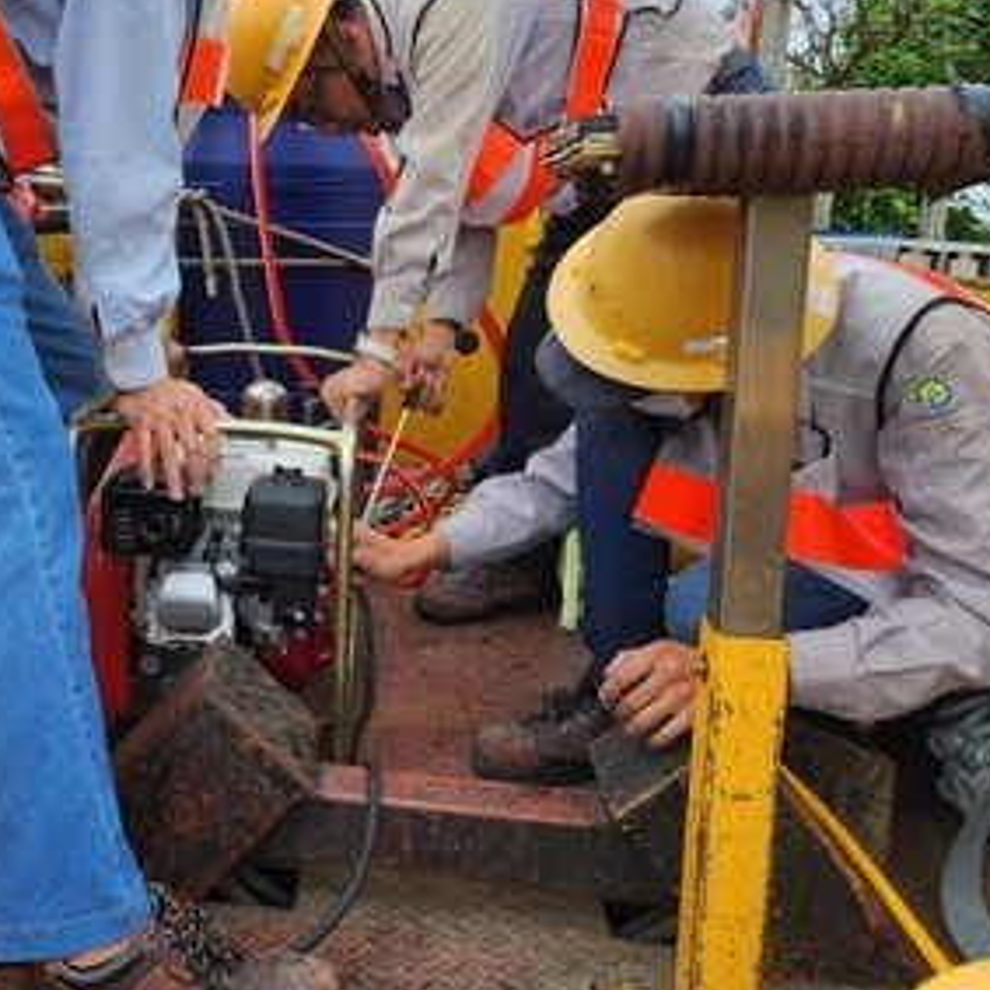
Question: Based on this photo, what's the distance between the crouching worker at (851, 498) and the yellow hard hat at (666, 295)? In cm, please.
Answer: 35.3 centimeters.

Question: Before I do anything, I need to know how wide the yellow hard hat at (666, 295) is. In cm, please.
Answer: 19.5 centimeters.

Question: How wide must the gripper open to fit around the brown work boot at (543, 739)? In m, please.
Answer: 0.091 meters.

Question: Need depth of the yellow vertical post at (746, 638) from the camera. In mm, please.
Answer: 1392 millimeters.

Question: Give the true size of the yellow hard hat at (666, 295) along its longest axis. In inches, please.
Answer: 11.2 inches.

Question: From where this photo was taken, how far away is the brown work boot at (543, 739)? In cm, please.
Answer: 203.2 centimeters.

